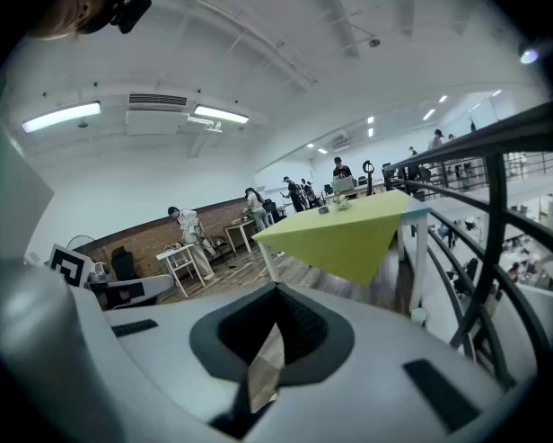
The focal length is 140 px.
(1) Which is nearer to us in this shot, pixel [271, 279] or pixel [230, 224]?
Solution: pixel [271, 279]
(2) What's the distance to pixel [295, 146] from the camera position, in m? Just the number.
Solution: 3.18
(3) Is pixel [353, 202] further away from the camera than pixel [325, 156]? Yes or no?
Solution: no
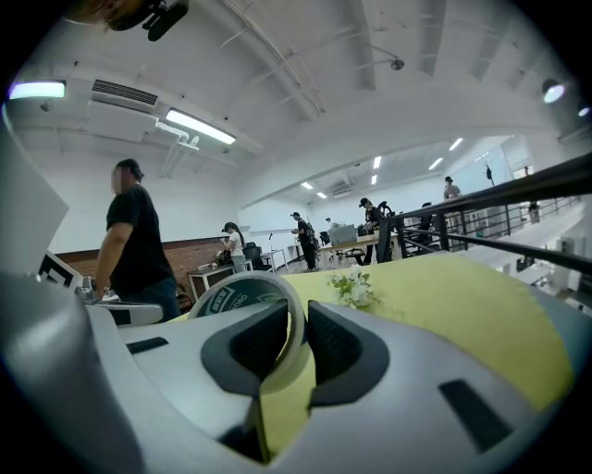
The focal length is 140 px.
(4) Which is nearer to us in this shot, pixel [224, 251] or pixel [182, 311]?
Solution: pixel [182, 311]
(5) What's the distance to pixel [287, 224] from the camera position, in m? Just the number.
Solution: 5.75
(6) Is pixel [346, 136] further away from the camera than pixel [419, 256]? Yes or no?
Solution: yes
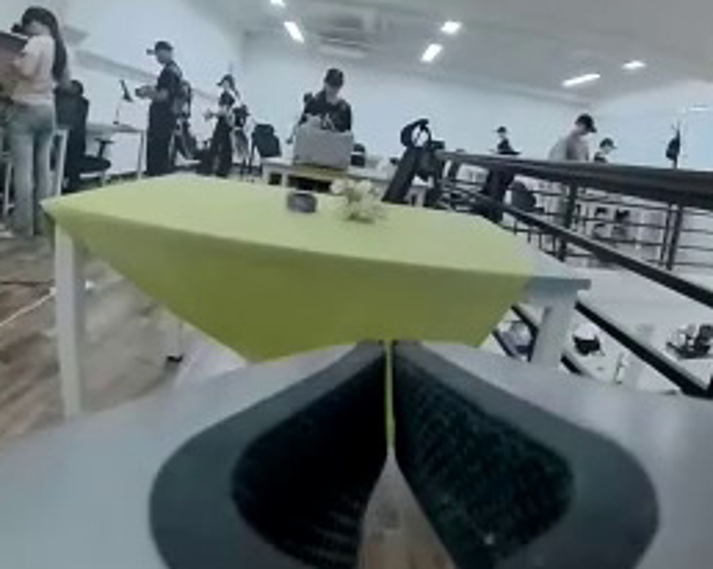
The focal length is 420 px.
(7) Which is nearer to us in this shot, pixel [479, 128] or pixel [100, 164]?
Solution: pixel [100, 164]
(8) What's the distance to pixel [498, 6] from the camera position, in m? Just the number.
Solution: 2.72
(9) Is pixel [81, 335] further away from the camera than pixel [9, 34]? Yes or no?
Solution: no
